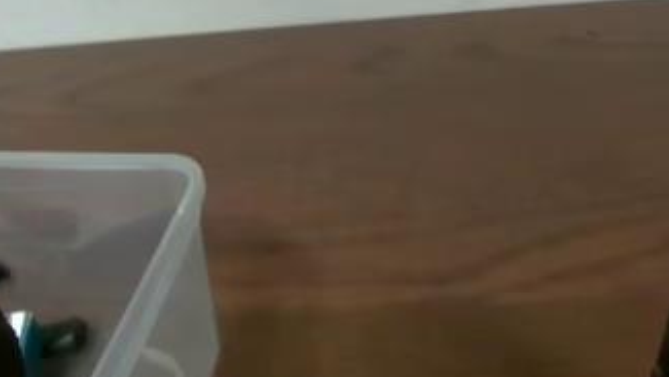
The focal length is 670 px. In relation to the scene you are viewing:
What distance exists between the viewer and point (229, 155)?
451 mm

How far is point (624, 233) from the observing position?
356 millimetres

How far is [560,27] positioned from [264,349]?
0.392m

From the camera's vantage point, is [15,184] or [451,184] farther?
[451,184]

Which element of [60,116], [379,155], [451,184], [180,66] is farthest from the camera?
[180,66]

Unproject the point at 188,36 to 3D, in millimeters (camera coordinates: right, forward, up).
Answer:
(-136, 614, 143)

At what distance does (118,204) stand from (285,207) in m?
0.107

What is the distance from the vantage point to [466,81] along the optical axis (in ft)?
1.643

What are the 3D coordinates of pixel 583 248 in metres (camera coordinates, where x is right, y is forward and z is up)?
(0.129, 0.351, -0.030)

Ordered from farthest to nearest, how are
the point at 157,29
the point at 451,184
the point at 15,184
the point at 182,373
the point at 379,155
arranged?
the point at 157,29
the point at 379,155
the point at 451,184
the point at 15,184
the point at 182,373

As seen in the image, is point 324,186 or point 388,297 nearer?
point 388,297

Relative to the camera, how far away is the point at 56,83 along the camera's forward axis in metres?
0.559

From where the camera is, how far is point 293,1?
59.3 centimetres

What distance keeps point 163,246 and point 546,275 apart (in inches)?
7.67

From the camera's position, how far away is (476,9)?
60.0 cm

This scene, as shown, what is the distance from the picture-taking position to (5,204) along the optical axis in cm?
33.1

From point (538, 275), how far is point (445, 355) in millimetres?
69

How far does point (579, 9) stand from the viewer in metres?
0.587

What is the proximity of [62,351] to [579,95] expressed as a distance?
14.36 inches

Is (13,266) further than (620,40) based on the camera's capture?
No

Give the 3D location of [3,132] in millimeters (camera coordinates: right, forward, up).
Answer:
(-251, 502, 43)

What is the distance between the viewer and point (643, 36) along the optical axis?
1.745 ft

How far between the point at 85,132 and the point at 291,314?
24.8cm
